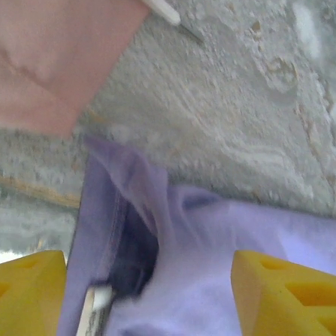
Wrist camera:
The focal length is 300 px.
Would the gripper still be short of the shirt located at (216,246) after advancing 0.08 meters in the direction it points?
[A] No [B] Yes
[A]
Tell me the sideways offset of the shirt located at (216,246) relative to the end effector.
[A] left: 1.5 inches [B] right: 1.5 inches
[B]
